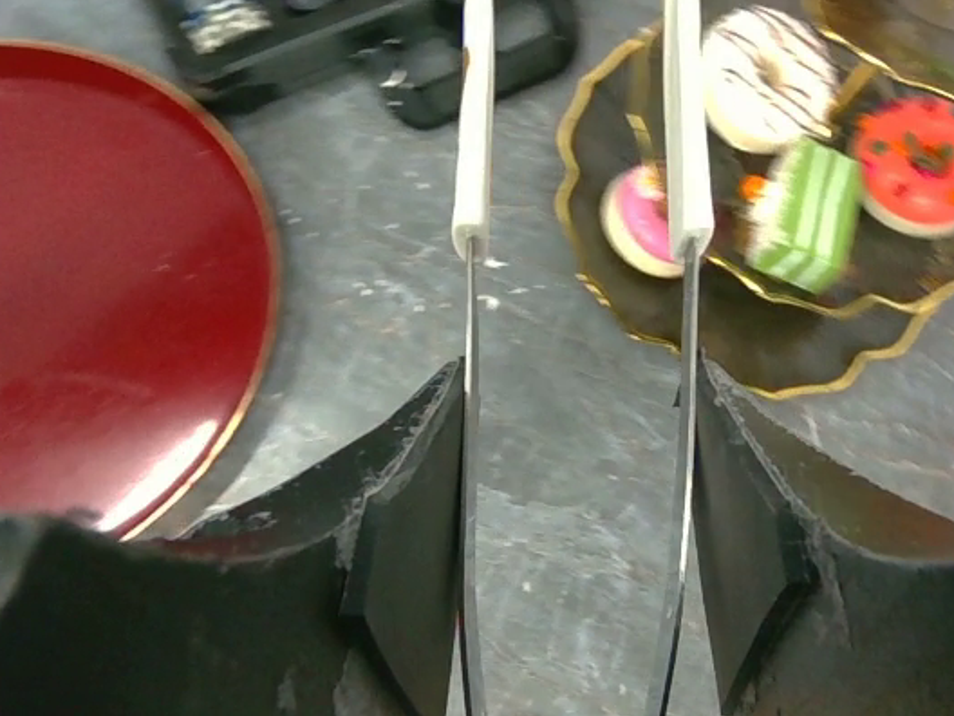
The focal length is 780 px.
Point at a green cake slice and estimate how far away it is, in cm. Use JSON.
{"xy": [804, 214], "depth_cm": 34.5}
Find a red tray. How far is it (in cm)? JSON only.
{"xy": [55, 272], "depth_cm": 42.0}
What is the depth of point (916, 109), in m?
0.377
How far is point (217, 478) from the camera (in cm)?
40.6
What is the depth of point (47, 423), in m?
0.398
